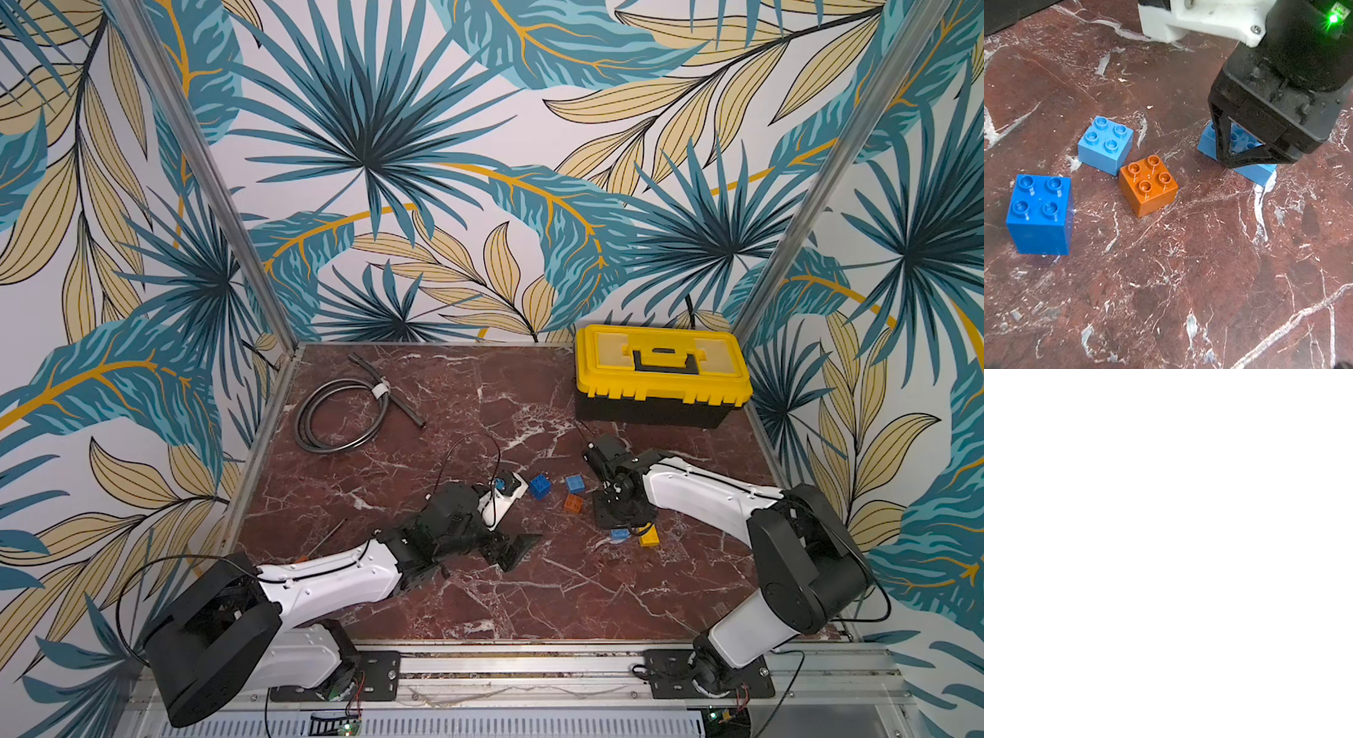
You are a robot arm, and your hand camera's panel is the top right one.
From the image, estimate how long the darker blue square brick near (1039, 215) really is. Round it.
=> 5 centimeters
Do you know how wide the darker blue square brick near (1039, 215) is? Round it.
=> 3 centimeters
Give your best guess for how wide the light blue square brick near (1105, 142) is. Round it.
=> 4 centimeters
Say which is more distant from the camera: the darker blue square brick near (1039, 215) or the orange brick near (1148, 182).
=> The orange brick
